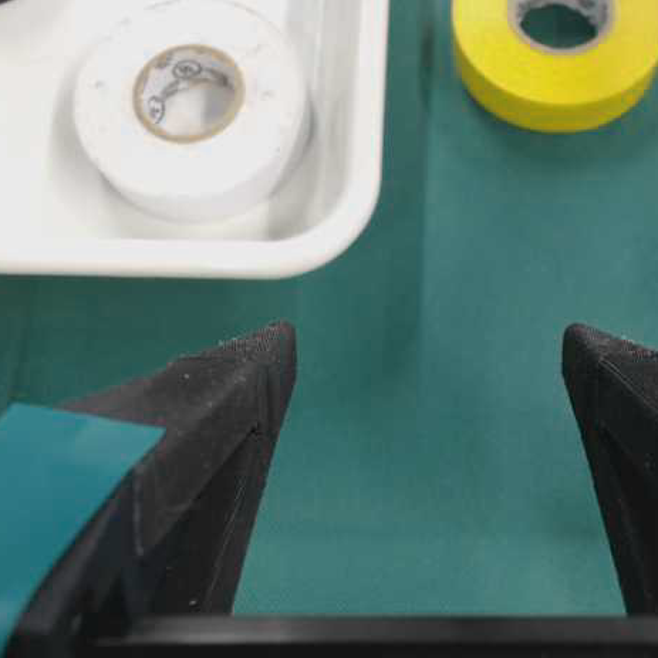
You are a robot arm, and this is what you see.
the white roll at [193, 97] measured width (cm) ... 7.0
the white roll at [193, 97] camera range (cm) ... 29.2
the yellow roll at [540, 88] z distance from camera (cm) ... 27.1
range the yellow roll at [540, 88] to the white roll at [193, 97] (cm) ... 11.1
